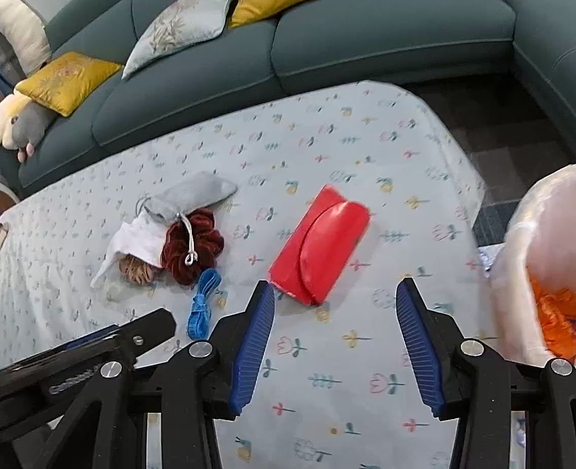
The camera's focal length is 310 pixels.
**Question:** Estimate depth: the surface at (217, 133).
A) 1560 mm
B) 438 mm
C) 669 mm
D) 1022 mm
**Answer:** B

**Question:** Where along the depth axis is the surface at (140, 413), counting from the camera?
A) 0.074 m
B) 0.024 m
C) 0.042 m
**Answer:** A

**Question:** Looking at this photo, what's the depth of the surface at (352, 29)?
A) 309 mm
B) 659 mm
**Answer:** B

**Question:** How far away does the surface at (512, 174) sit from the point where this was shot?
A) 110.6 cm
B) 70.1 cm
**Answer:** B

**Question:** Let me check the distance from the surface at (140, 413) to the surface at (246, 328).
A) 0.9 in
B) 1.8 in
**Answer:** B

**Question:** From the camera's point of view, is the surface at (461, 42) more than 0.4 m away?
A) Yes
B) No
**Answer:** A

